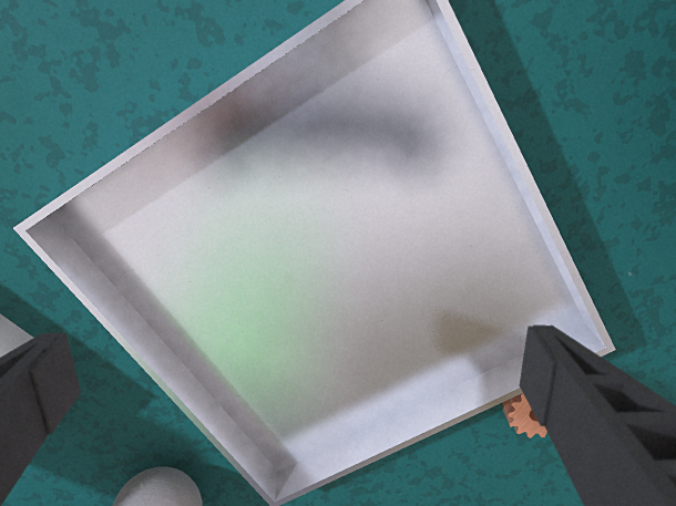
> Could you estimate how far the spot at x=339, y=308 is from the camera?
The spot at x=339, y=308 sits about 23.2 centimetres away.
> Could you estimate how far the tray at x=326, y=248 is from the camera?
The tray at x=326, y=248 sits about 22.1 centimetres away.
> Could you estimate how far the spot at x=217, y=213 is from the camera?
The spot at x=217, y=213 sits about 21.4 centimetres away.
